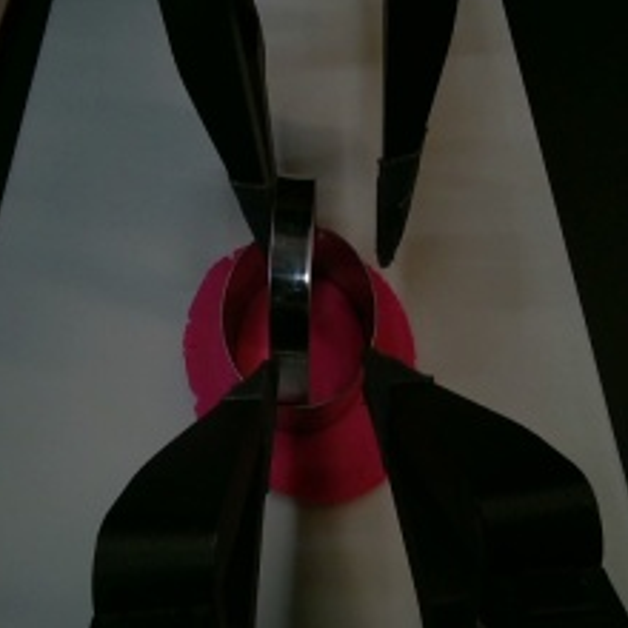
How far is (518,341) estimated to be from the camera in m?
0.187

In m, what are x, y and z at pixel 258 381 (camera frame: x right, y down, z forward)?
(-0.016, 0.015, 0.130)

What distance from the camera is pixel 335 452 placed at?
0.540ft

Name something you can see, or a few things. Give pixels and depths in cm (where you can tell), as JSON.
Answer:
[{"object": "dough", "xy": [209, 343], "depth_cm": 17.4}, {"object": "cutter", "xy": [309, 306]}]

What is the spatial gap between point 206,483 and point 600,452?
161 mm

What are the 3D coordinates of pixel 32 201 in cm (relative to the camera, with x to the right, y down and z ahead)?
(-13.3, -4.0, 20.8)

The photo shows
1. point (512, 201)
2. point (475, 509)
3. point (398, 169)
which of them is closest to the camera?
point (475, 509)

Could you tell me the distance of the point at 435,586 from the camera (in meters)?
0.103

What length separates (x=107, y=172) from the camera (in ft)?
0.703

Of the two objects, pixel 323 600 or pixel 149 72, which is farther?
pixel 149 72

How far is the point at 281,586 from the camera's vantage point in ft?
0.516

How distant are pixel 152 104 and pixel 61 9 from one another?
7.9 cm

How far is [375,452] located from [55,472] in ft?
0.401

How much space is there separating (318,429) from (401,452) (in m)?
0.052

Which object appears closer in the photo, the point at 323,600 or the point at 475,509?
the point at 475,509

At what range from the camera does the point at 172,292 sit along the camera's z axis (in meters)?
0.194

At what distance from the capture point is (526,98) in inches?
9.05

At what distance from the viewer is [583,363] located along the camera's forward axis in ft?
0.605
